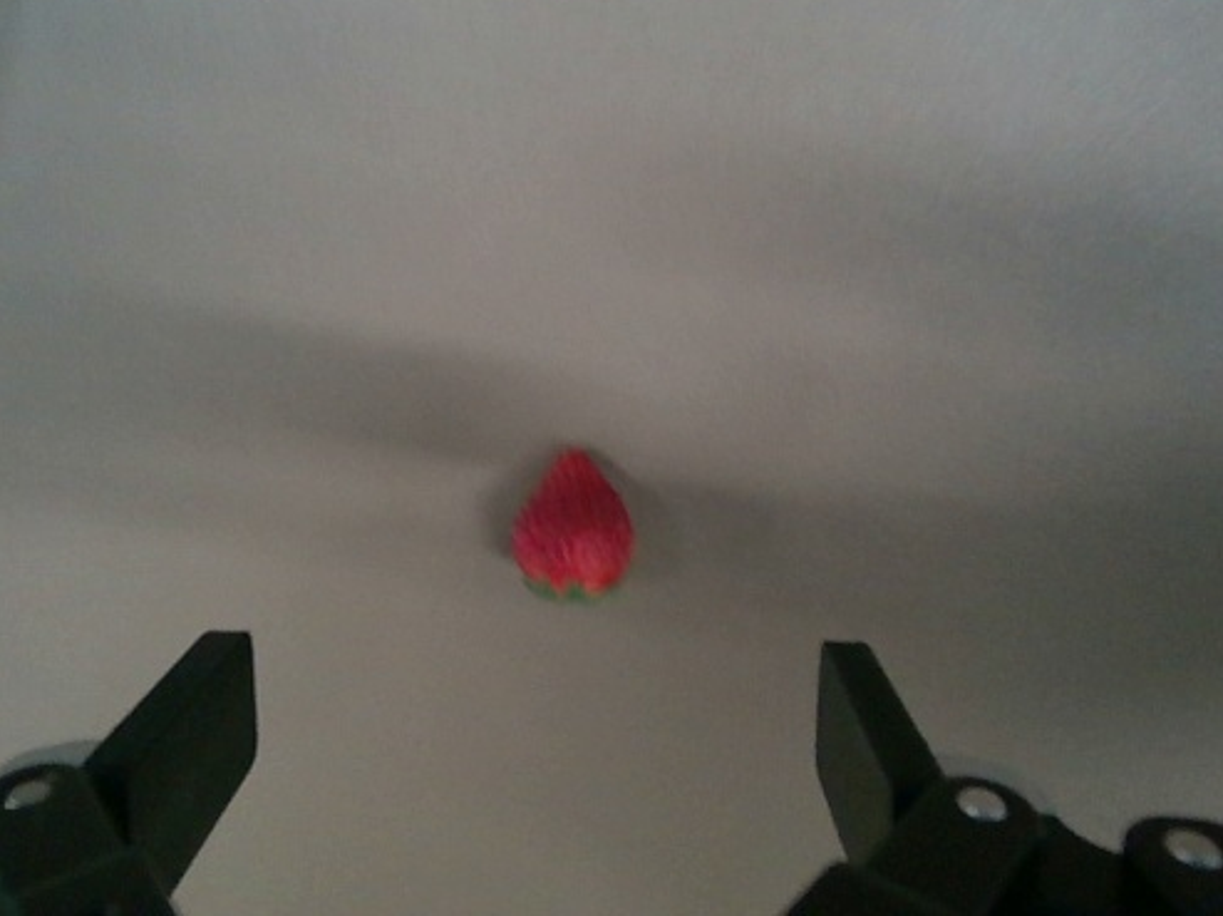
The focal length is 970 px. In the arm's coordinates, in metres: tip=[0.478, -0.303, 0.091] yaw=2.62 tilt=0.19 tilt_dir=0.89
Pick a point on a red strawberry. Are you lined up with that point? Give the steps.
Red strawberry: pixel (571, 529)
Where the gripper would land: (569, 470)
Offset right in the picture: about 0.000 m
Offset up in the picture: about -0.013 m
Picture right, in the arm's axes = (cos(yaw), sin(yaw)) = (cos(2.62), sin(2.62)) = (-0.867, 0.498)
Picture up, in the arm's axes = (-sin(yaw), cos(yaw)) = (-0.498, -0.867)
Move = offset right * picture right + offset up * picture up = 0.000 * (-0.867, 0.498) + (-0.013) * (-0.498, -0.867) = (0.006, 0.011) m
New position = tip + move = (0.478, -0.303) + (0.006, 0.011) = (0.484, -0.292) m
Length of the move = sqrt(0.006^2 + 0.011^2) = 0.013 m
Lined up (within 0.02 m)? 0.013 < 0.02, so yes
